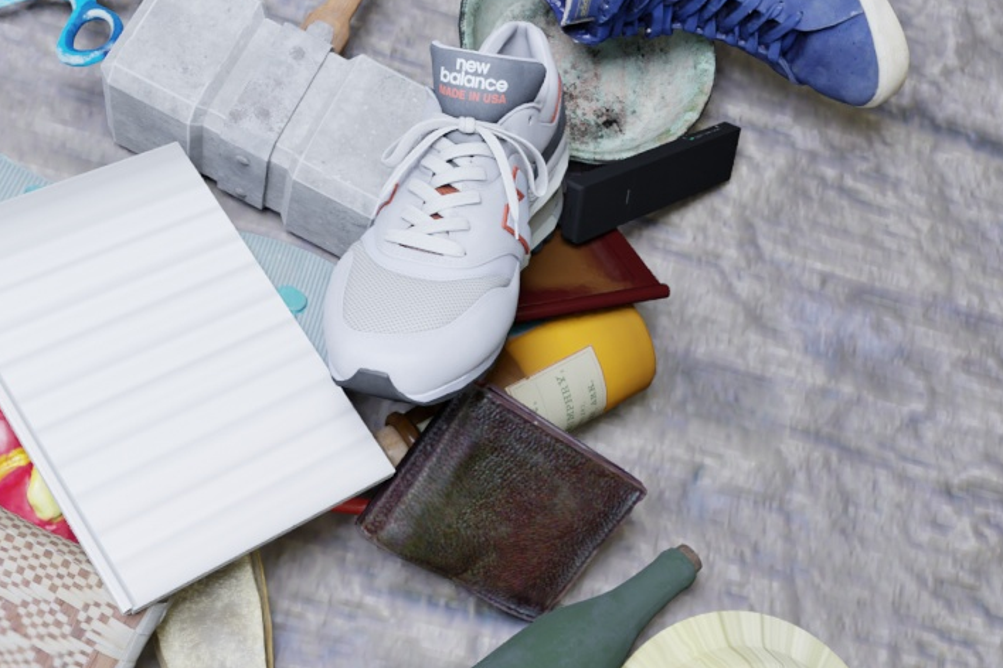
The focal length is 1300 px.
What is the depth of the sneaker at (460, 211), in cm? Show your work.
Edges: (530, 23), (380, 396)
Real span across the view ≈ 19.4 cm
Span in pixels = √((530 - 380)² + (396 - 23)²) = 402 px
Distance from the camera = focal length · real span / span in pixels = 1300 · 19.4 / 402 = 62.7 cm
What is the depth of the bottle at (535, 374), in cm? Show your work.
Edges: (376, 433), (655, 363)
Real span across the view ≈ 15.4 cm
Span in pixels = √((655 - 376)² + (433 - 363)²) = 288 px
Distance from the camera = focal length · real span / span in pixels = 1300 · 15.4 / 288 = 69.5 cm
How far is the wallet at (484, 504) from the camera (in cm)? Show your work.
Edges: (408, 448), (588, 563)
Real span across the view ≈ 10.8 cm
Span in pixels = √((588 - 408)² + (563 - 448)²) = 214 px
Distance from the camera = focal length · real span / span in pixels = 1300 · 10.8 / 214 = 65.6 cm
